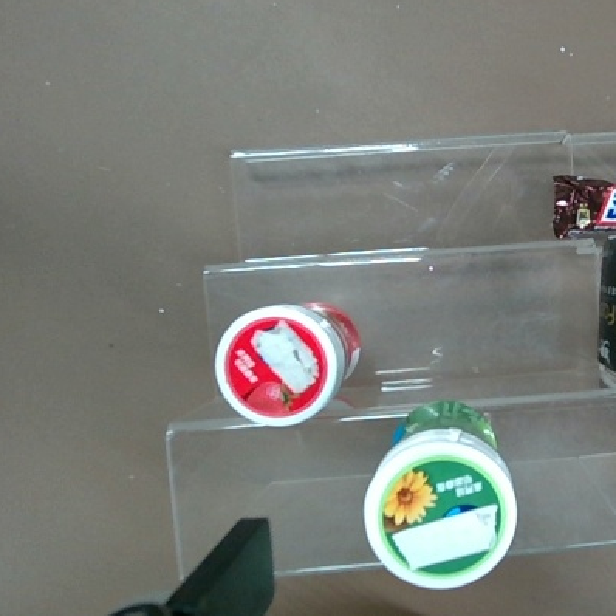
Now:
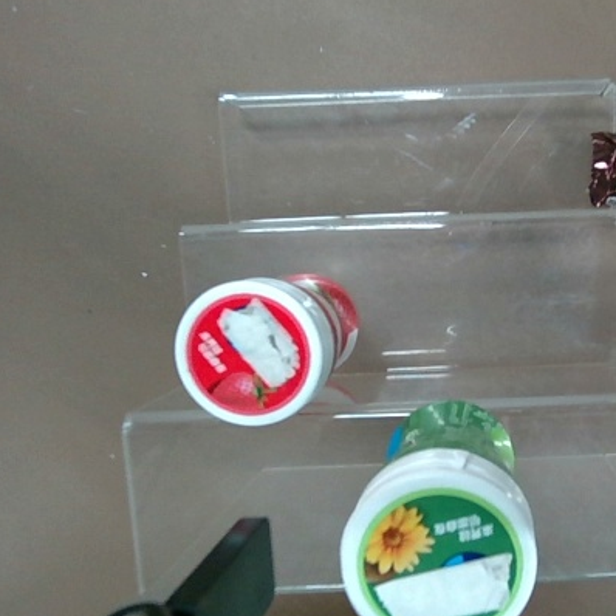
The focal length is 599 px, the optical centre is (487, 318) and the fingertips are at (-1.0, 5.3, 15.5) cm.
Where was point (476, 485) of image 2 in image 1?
[468, 452]
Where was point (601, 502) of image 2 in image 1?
[570, 483]
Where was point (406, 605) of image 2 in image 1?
[417, 549]
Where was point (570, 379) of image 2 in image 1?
[542, 384]
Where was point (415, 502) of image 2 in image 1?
[421, 467]
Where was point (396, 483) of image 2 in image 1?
[406, 454]
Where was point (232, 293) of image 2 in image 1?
[262, 317]
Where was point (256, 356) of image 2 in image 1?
[282, 368]
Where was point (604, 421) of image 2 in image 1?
[570, 414]
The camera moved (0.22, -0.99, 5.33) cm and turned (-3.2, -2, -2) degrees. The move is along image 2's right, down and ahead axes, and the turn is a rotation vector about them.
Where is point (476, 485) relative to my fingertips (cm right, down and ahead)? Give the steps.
In image 1: (468, 452)
Lens distortion: small
With the camera's turn undone = (468, 452) rotated by (3.2, 2, 2) degrees = (485, 417)
Disparity in y = 417 - 485 = -68 px
Pixels from centre = 417 - 318 = 99 px
Depth = (focal length * move down - pixels from centre * move ahead) / disparity = (599 * (-0.99) - 99 * 5.33) / (-68) = (-593.01 - 527.67) / (-68) = -1120.68 / (-68) = 16.5 cm
Right of the camera = (x - centre x) * depth / focal length = (476 - 487) * 16.5 / 599 = -0.3 cm
Down from the camera = (y - centre y) * depth / focal length = (485 - 318) * 16.5 / 599 = 4.6 cm
Offset = (right, down, depth) - fingertips = (-0.3, 4.6, 16.5) - (-1.0, 5.3, 15.5) = (0.7, -0.7, 1.0) cm
Between the fingers? maybe
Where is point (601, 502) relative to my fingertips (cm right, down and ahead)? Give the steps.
In image 1: (570, 483)
Lens distortion: small
With the camera's turn undone = (570, 483) rotated by (3.2, 2, 2) degrees = (585, 451)
Disparity in y = 451 - 502 = -51 px
Pixels from centre = 451 - 318 = 133 px
Depth = (focal length * move down - pixels from centre * move ahead) / disparity = (599 * (-0.99) - 133 * 5.33) / (-51) = (-593.01 - 708.89) / (-51) = -1301.9 / (-51) = 25.5 cm
Right of the camera = (x - centre x) * depth / focal length = (601 - 487) * 25.5 / 599 = 4.9 cm
Down from the camera = (y - centre y) * depth / focal length = (502 - 318) * 25.5 / 599 = 7.8 cm
Offset = (right, down, depth) - fingertips = (4.9, 7.8, 25.5) - (-1.0, 5.3, 15.5) = (5.9, 2.5, 10.0) cm
Between the fingers? no
